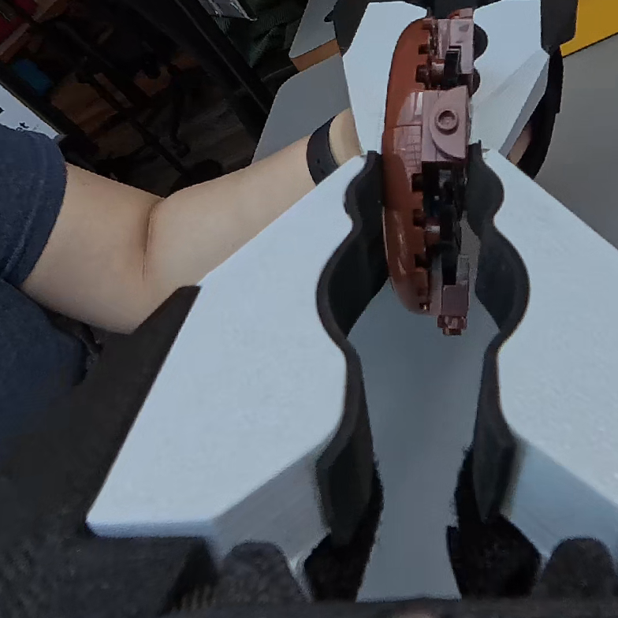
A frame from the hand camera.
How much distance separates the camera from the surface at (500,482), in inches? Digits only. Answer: 2.9
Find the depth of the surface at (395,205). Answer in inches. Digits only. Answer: 5.5
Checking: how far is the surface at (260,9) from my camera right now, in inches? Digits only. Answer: 39.5
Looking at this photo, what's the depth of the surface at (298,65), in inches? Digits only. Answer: 30.3
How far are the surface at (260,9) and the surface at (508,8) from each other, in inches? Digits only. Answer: 35.2
